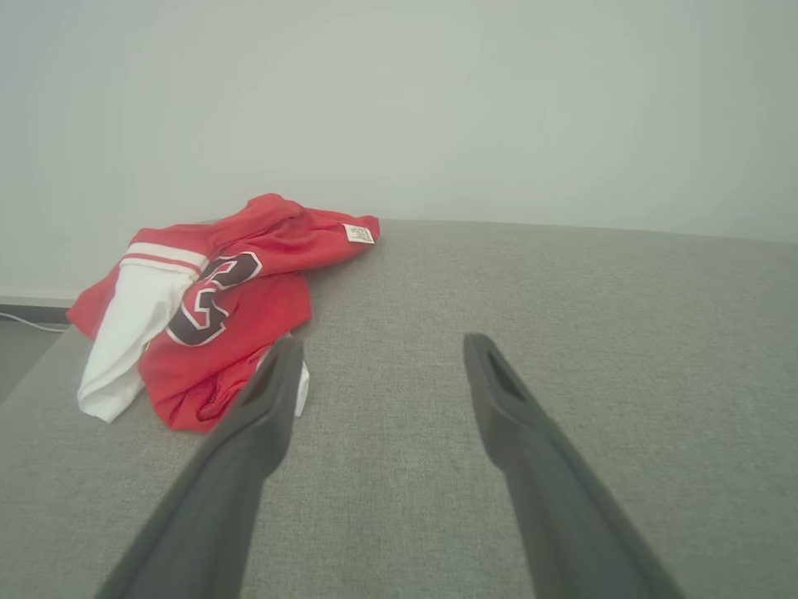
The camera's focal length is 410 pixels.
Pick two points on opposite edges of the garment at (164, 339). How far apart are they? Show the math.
True size ≈ 20.7 cm
Opposite edges: (97, 416), (287, 201)
Size in pixels = √((287 − 97)² + (416 − 201)²) = 287 px
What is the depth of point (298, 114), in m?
0.629
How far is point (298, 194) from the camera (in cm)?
70.1
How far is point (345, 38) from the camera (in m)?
0.569
